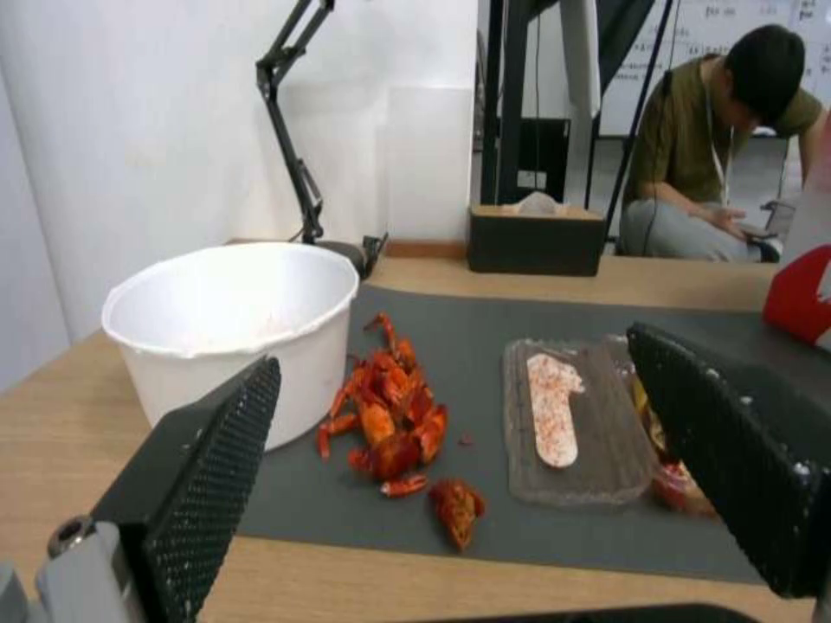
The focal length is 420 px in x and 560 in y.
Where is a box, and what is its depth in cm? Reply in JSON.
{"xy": [520, 243], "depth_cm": 72.6}
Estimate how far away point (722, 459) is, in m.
0.085
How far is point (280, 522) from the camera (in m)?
0.312
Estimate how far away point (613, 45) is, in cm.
122.3
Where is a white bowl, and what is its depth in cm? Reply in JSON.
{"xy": [191, 318], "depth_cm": 46.5}
